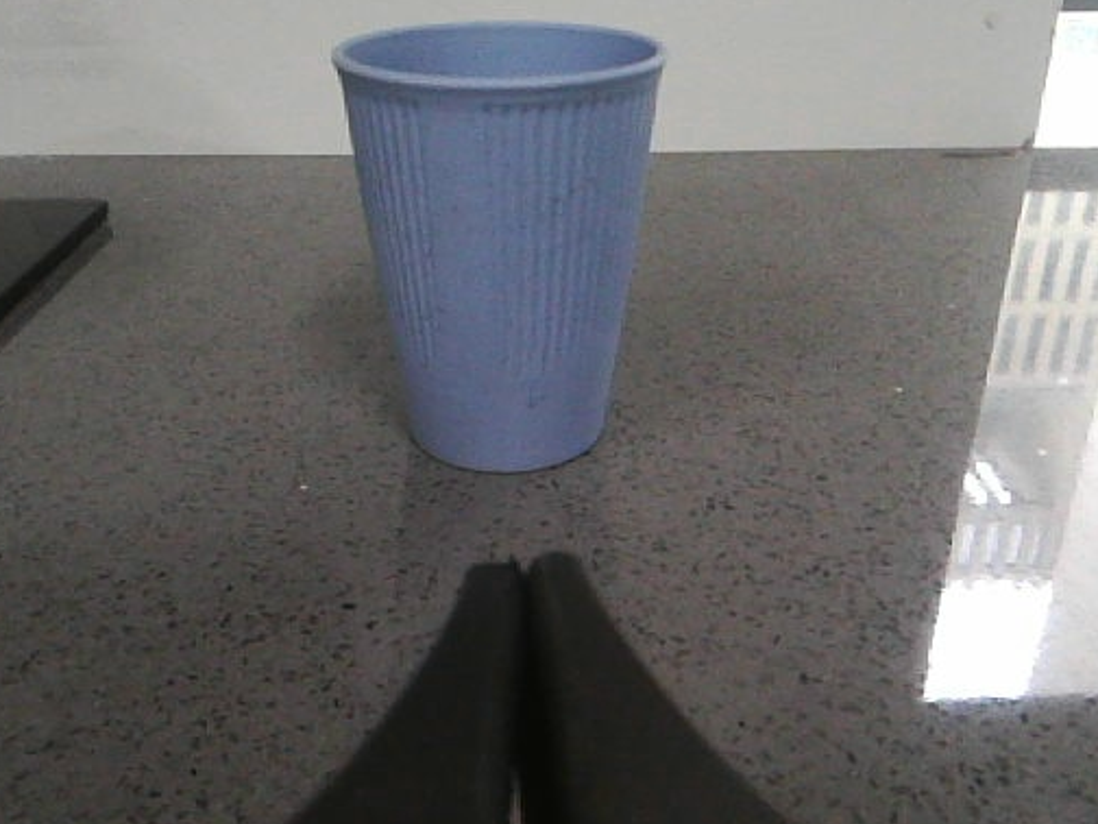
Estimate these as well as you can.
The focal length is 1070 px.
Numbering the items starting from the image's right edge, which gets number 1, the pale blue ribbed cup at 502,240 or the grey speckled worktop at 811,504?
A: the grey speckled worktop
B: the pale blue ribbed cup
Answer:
A: the grey speckled worktop
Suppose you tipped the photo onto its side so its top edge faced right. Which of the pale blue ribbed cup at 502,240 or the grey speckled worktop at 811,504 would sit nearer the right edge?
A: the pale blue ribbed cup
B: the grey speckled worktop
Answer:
A: the pale blue ribbed cup
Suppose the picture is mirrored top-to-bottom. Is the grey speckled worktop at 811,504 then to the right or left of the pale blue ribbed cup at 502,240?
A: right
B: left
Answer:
A: right
